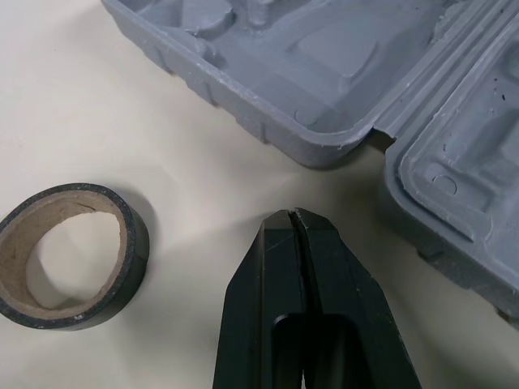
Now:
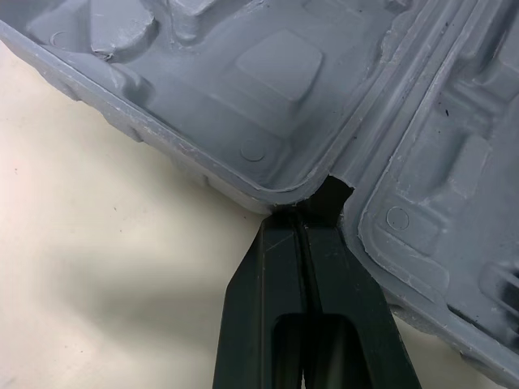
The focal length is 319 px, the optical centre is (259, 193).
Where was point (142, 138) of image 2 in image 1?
moved
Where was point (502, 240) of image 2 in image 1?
out of view
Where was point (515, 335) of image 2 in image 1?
out of view
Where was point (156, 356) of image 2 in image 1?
out of view
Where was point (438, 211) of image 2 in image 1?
moved
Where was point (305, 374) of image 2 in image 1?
on the gripper
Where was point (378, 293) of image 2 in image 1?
on the gripper
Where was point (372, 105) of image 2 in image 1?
moved
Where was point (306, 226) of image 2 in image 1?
on the gripper
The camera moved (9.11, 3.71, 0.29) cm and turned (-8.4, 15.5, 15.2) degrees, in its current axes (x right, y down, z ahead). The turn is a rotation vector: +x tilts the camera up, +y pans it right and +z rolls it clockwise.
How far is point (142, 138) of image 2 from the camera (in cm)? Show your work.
Match in image 1: it moved, so can't triangulate
Depth ~ 9.4 cm
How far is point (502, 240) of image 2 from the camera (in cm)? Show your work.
Match in image 1: out of view, so can't triangulate
Depth ~ 10.2 cm
